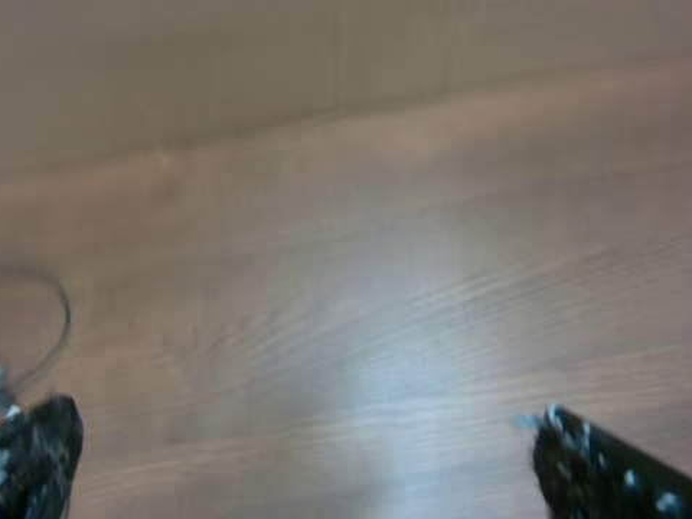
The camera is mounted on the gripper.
- the point at (666, 185) range from camera: 58.9 cm.
- the point at (36, 85) / the point at (666, 185) distance: 73.3 cm.
- the point at (126, 291)–the point at (41, 124) distance: 22.3 cm.
- the point at (418, 42) camera range: 55.1 cm.
- the point at (532, 444) camera distance: 48.0 cm.
- the point at (123, 309) depth from viewpoint: 52.3 cm.
- direct distance the point at (418, 42)–the point at (123, 309): 46.2 cm.
- the point at (41, 124) camera range: 52.7 cm.
